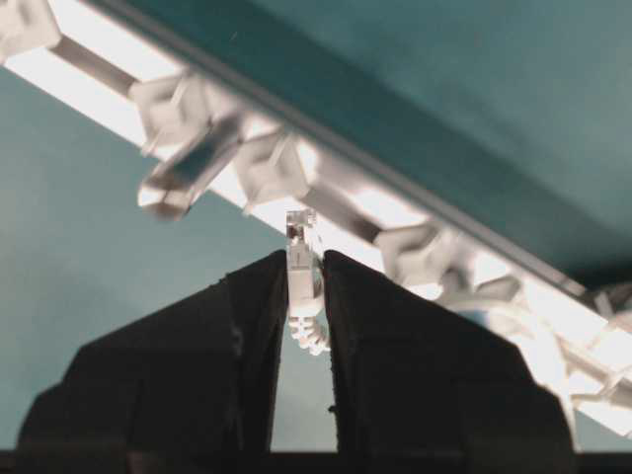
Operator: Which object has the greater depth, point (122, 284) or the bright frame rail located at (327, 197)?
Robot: Point (122, 284)
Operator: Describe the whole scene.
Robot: A black two-fingered gripper reaches in from the bottom, with a small shiny piece between its jaws. Behind it, a bright white rail with several pale fittings and a shiny metallic part runs diagonally across a teal background. Much of the background is blurry, and there is a pale, rounded object towards the lower right.
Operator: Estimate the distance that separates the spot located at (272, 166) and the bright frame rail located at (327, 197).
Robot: 2.0 cm
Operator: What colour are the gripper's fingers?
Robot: The gripper's fingers are black.
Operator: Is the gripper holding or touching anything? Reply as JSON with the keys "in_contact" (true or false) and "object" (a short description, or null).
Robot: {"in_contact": true, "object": "small, narrow, shiny whitish or silvery piece between the jaws"}
